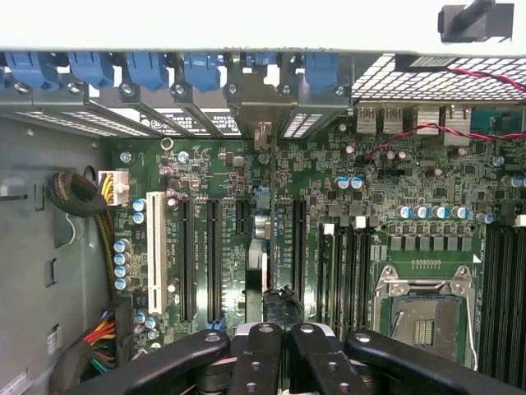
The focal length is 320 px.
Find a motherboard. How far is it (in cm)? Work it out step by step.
Pixel: (373, 239)
Edge pixels: (115, 227), (484, 247)
Apparent size = sqrt((484 - 115)^2 + (247 - 227)^2) = 370 px
Physical size ≈ 27.3 cm
Depth = focal length * physical size / apparent size = 320 * 27.3 / 370 = 23.6 cm
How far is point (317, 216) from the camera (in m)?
0.236
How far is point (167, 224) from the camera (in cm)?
23.6
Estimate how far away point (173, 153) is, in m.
0.233
